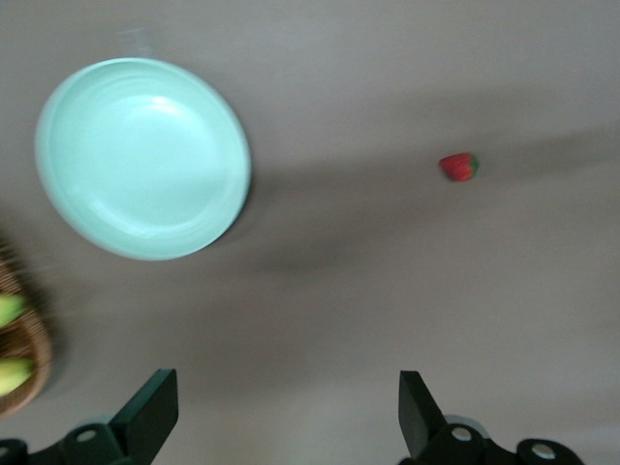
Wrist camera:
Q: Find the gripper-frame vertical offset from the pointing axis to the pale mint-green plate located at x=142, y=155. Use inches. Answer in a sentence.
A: In the gripper's frame, the vertical correction needed to align with the pale mint-green plate located at x=142, y=155 is 5.0 in up.
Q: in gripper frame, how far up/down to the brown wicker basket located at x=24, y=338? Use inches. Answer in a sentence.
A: The up/down offset of the brown wicker basket located at x=24, y=338 from the tool axis, in the gripper's frame, is 3.2 in down.
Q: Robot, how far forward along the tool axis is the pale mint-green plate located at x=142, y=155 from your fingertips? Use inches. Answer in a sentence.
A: Along where the gripper points, the separation between its tips and the pale mint-green plate located at x=142, y=155 is 9.2 in.
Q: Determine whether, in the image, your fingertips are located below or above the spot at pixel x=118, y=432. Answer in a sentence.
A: The fingertips appear above the spot at pixel x=118, y=432 in the image.
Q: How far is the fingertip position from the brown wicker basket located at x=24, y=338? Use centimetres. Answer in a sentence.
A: The brown wicker basket located at x=24, y=338 is located 43.1 cm from the end effector's fingertips.
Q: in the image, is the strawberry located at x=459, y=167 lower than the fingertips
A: No.
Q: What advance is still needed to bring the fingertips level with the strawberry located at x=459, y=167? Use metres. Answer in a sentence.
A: In the pointing direction, the distance still to close between the jaws and the strawberry located at x=459, y=167 is 0.245 m.
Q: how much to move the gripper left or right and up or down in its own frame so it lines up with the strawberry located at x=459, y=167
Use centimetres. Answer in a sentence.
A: In the gripper's frame, pointing the fingers straight at the strawberry located at x=459, y=167 calls for a shift of 16.6 cm to the right and 11.5 cm up.
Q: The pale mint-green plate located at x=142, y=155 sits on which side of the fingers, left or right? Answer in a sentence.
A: To reach the pale mint-green plate located at x=142, y=155, the hand has to go left.
